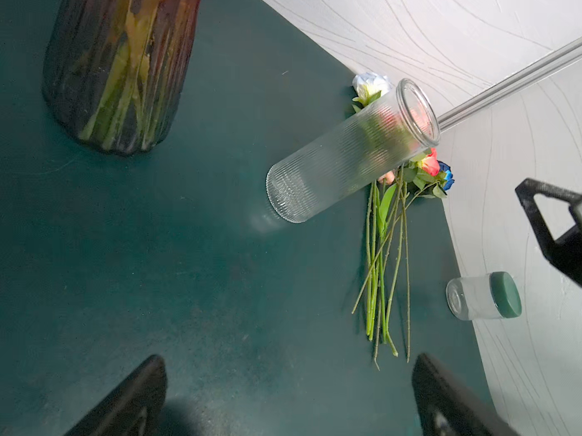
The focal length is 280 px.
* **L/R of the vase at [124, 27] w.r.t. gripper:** left
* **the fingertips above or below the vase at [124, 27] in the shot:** below
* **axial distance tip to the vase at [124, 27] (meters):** 0.152
